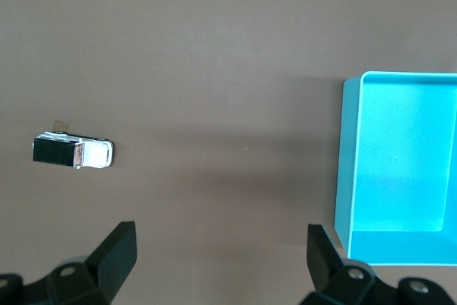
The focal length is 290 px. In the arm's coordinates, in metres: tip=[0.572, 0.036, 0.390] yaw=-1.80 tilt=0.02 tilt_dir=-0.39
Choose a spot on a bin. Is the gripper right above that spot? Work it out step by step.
Bin: pixel (341, 161)
Where the gripper would land: (235, 135)
Error right in the image: about 0.197 m
Error up in the image: about -0.047 m
Image right, in the arm's axes = (cos(yaw), sin(yaw)) = (cos(-1.80), sin(-1.80)) = (-0.227, -0.974)
Image up, in the arm's axes = (-sin(yaw), cos(yaw)) = (0.974, -0.227)
Move = error right * image right + error up * image up = 0.197 * (-0.227, -0.974) + (-0.047) * (0.974, -0.227) = (-0.090, -0.181) m
Goal = tip + move = (0.572, 0.036) + (-0.090, -0.181) = (0.482, -0.145) m
Length of the move = sqrt((-0.090)^2 + (-0.181)^2) = 0.202 m
Lined up (within 0.02 m)? 0.202 >= 0.02, so no
